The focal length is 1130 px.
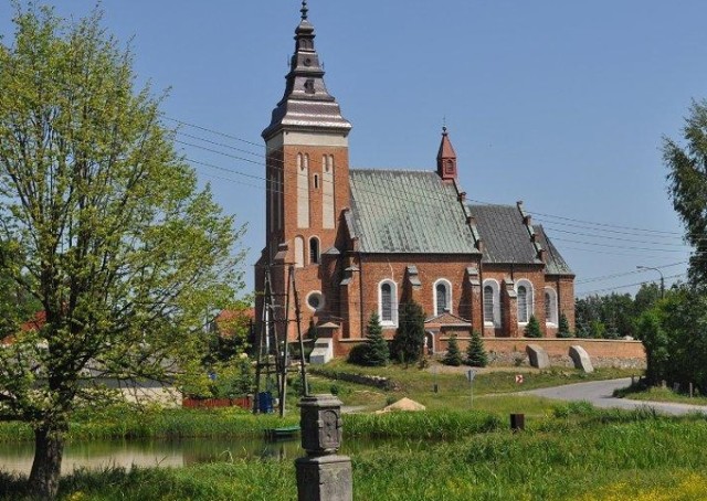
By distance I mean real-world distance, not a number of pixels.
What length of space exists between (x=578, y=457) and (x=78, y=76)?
1094 centimetres

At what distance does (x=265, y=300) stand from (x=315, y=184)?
24.4m

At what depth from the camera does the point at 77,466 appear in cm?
2723

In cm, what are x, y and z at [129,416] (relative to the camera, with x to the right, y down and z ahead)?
(-384, 285, 1931)

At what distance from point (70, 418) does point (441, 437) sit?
18120 millimetres

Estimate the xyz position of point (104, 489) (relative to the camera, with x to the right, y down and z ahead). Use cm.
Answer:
(-406, 390, 1836)

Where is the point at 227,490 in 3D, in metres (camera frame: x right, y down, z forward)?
(-2.10, 3.99, 18.72)

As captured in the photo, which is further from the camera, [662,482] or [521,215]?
[521,215]

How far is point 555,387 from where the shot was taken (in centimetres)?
5547

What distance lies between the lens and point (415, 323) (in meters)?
60.8

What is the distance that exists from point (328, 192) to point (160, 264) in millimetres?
47046

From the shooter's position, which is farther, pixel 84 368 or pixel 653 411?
pixel 653 411

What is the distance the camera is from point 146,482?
19000mm

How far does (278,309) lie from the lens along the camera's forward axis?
216 feet

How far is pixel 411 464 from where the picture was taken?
69.6 ft

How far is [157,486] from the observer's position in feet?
61.1

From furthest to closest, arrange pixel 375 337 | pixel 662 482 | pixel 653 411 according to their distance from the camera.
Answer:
pixel 375 337 > pixel 653 411 > pixel 662 482

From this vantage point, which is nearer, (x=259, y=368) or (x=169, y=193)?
(x=169, y=193)

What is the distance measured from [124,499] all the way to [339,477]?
14.2 feet

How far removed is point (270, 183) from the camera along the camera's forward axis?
220ft

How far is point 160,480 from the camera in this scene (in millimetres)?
19234

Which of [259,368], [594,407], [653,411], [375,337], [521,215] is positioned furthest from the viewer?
[521,215]

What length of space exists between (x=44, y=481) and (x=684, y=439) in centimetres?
1156
